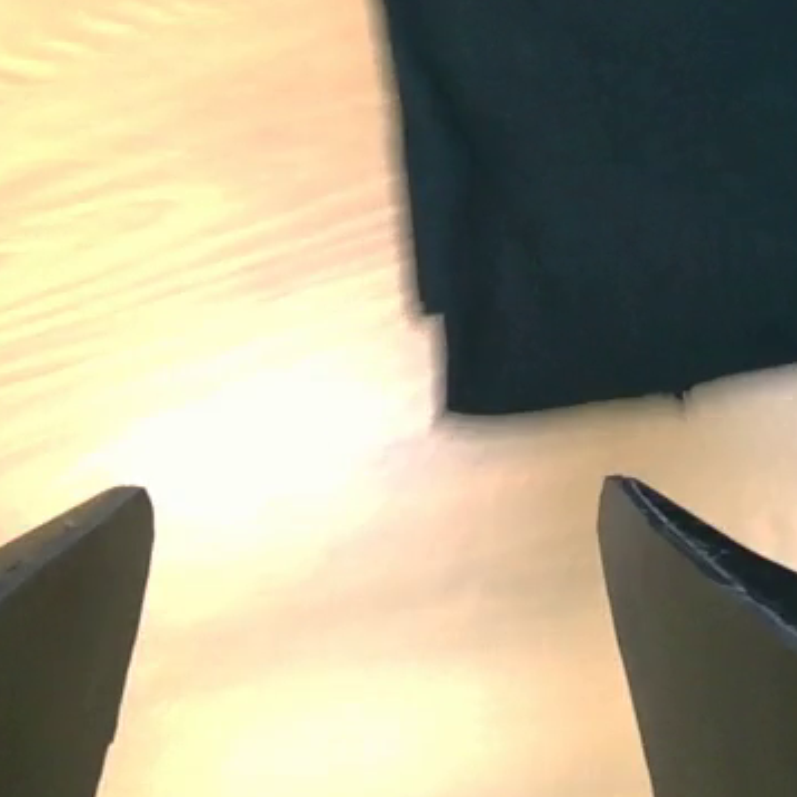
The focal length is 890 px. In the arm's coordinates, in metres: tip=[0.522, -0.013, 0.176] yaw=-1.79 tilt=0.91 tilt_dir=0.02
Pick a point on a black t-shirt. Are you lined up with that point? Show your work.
Black t-shirt: pixel (757, 92)
Spot straight below the gripper: (518, 447)
Gap right in the image ≈ 0.074 m
Gap up in the image ≈ 0.105 m
Image right, in the arm's axes = (cos(yaw), sin(yaw)) = (cos(-1.79), sin(-1.79)) = (-0.217, -0.976)
Image up, in the arm's axes = (-sin(yaw), cos(yaw)) = (0.976, -0.217)
Move = gap right × image right + gap up × image up = 0.074 × (-0.217, -0.976) + 0.105 × (0.976, -0.217) = (0.086, -0.095) m
New position = tip + move = (0.522, -0.013) + (0.086, -0.095) = (0.608, -0.108) m
Distance to move = √(0.086² + (-0.095)²) = 0.128 m
Lined up (within 0.02 m)? 0.128 ≥ 0.02, so no
